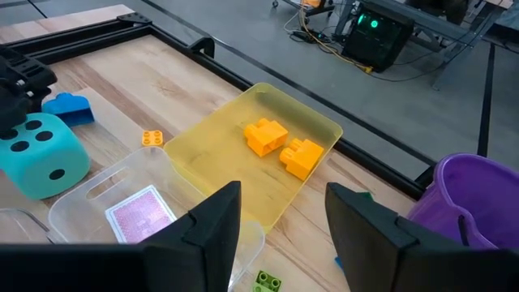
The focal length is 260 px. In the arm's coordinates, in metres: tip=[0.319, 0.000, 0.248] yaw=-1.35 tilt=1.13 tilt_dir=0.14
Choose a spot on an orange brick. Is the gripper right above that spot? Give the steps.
Orange brick: pixel (300, 155)
Spot straight below the gripper: below the picture
Offset right in the picture ≈ 0.098 m
Offset up in the picture ≈ 0.238 m
Picture right, in the arm's axes = (cos(yaw), sin(yaw)) = (cos(-1.35), sin(-1.35)) = (0.219, -0.976)
Picture up, in the arm's axes = (-sin(yaw), cos(yaw)) = (0.976, 0.219)
Move = offset right * picture right + offset up * picture up = 0.098 * (0.219, -0.976) + 0.238 * (0.976, 0.219) = (0.254, -0.044) m
Target = tip + move = (0.319, 0.000) + (0.254, -0.044) = (0.573, -0.044) m
Distance to move = sqrt(0.254^2 + (-0.044)^2) = 0.258 m
Lined up (within 0.02 m)? 0.258 >= 0.02, so no
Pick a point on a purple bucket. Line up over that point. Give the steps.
Purple bucket: pixel (473, 191)
Spot straight below the gripper: below the picture
Offset right in the picture ≈ 0.349 m
Offset up in the picture ≈ 0.163 m
Picture right, in the arm's axes = (cos(yaw), sin(yaw)) = (cos(-1.35), sin(-1.35)) = (0.219, -0.976)
Picture up, in the arm's axes = (-sin(yaw), cos(yaw)) = (0.976, 0.219)
Move = offset right * picture right + offset up * picture up = 0.349 * (0.219, -0.976) + 0.163 * (0.976, 0.219) = (0.236, -0.305) m
Target = tip + move = (0.319, 0.000) + (0.236, -0.305) = (0.555, -0.305) m
Distance to move = sqrt(0.236^2 + (-0.305)^2) = 0.386 m
Lined up before moving (within 0.02 m)? 0.386 >= 0.02, so no
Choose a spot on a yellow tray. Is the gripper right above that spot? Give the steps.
Yellow tray: pixel (213, 157)
Spot straight below the gripper: below the picture
Offset right in the picture ≈ -0.048 m
Offset up in the picture ≈ 0.237 m
Picture right, in the arm's axes = (cos(yaw), sin(yaw)) = (cos(-1.35), sin(-1.35)) = (0.219, -0.976)
Picture up, in the arm's axes = (-sin(yaw), cos(yaw)) = (0.976, 0.219)
Move = offset right * picture right + offset up * picture up = -0.048 * (0.219, -0.976) + 0.237 * (0.976, 0.219) = (0.221, 0.099) m
Target = tip + move = (0.319, 0.000) + (0.221, 0.099) = (0.540, 0.099) m
Distance to move = sqrt(0.221^2 + 0.099^2) = 0.242 m
Lined up (within 0.02 m)? 0.242 >= 0.02, so no
